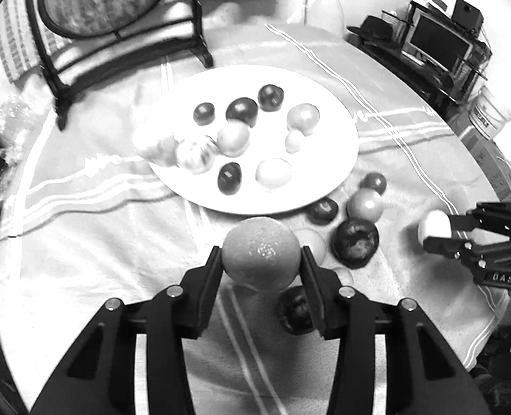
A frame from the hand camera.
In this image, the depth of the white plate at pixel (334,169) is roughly 21.7 centimetres.
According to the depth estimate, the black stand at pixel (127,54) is 30.3 centimetres from the camera.
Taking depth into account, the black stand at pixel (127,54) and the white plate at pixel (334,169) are 45.6 centimetres apart.
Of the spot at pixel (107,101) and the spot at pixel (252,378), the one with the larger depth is the spot at pixel (107,101).
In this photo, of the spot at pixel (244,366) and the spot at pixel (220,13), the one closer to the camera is the spot at pixel (244,366).
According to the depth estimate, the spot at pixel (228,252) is 10.8 centimetres from the camera.
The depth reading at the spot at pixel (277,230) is 11.1 centimetres.
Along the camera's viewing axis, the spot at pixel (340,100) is 30.5 centimetres out.
